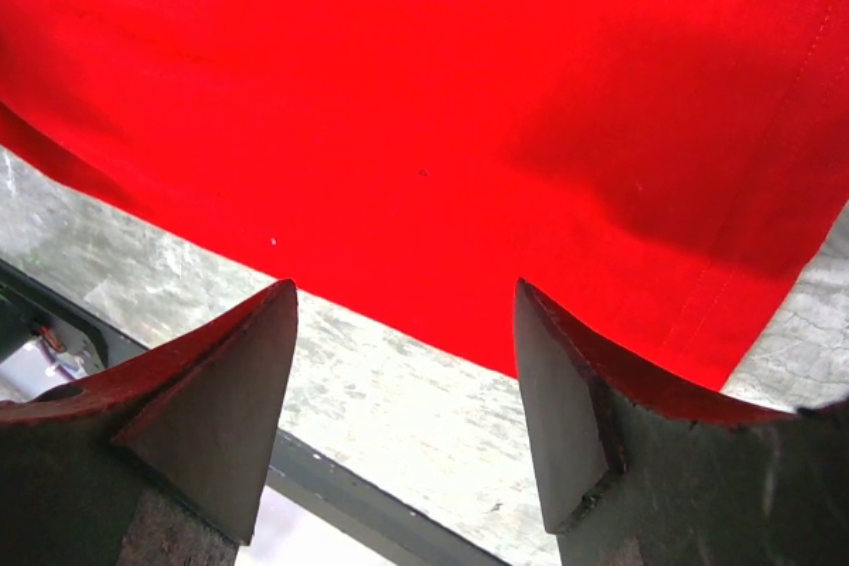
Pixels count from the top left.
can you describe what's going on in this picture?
a bright red piece of cloth is spread over a pale, scuffed surface with a dark edge. two dark gripper fingers reach in from the bottom, and a shadow falls across the right side of the cloth.
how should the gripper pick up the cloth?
pinch it gently near an edge and lift slowly
Does the red hem at pixel (763, 156) lie closer than 6 inches to the tips of the claw? Write 1 for yes and 0 for no.
1
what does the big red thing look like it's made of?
woven fabric, maybe cotton
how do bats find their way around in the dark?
most of them make high-pitched sounds and listen for the echoes.
